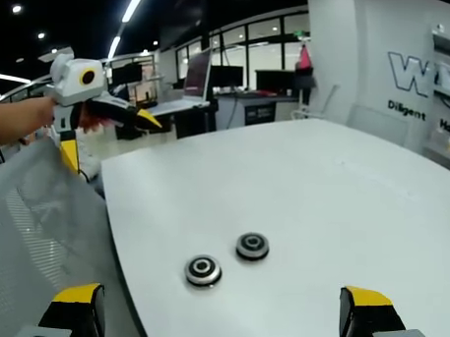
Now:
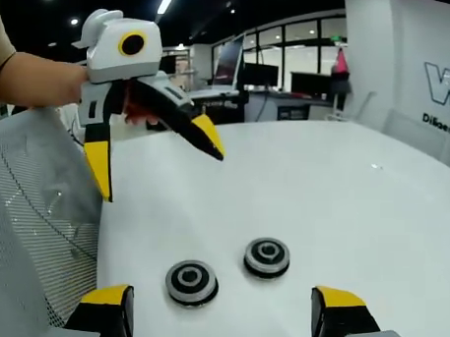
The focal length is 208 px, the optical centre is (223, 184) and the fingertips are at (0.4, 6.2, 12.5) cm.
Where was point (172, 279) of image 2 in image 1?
[189, 269]
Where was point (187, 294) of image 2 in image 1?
[201, 278]
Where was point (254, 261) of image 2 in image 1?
[243, 250]
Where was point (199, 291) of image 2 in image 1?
[209, 275]
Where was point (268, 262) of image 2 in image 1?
[254, 249]
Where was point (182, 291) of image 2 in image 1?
[197, 276]
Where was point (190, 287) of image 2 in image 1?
[203, 273]
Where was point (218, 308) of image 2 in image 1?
[223, 285]
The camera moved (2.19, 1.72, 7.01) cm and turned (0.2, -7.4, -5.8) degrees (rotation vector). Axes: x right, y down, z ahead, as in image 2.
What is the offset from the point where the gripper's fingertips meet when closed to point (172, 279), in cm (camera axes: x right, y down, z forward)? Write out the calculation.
Same point in image 1: (189, 269)
Lens distortion: noticeable, but triangulation still works here
Corrected for the turn = (189, 269) rotated by (-0.2, 7.4, 5.8) degrees = (208, 266)
Shift in x = 208 − 172 = 36 px
Pixels from centre = 208 − 223 = -15 px
Depth = (focal length × move right − pixels from centre × move ahead) / shift = (208 × 2.19 − (-15) × 7.01) / 36 = (455.52 − (-105.15)) / 36 = 560.67 / 36 = 15.6 cm
Right of the camera ≈ -4.2 cm
Down from the camera ≈ 7.8 cm
From the fingertips = (right, down, depth) − fingertips = (-4.2, 7.8, 15.6) − (0.4, 6.2, 12.5) = (-4.6, 1.6, 3.1) cm
Would closing now pinch that exact spot? no
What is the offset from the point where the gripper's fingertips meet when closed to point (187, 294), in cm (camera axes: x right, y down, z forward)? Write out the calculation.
Same point in image 1: (201, 278)
Lens distortion: noticeable, but triangulation still works here
Corrected for the turn = (201, 278) rotated by (-0.2, 7.4, 5.8) degrees = (219, 277)
Shift in x = 219 − 187 = 32 px
Pixels from centre = 219 − 223 = -4 px
Depth = (focal length × move right − pixels from centre × move ahead) / shift = (208 × 2.19 − (-4) × 7.01) / 32 = (455.52 − (-28.04)) / 32 = 483.56 / 32 = 15.1 cm
Right of the camera ≈ -2.9 cm
Down from the camera ≈ 8.9 cm
From the fingertips = (right, down, depth) − fingertips = (-2.9, 8.9, 15.1) − (0.4, 6.2, 12.5) = (-3.3, 2.7, 2.6) cm
Would closing now pinch that exact spot? no
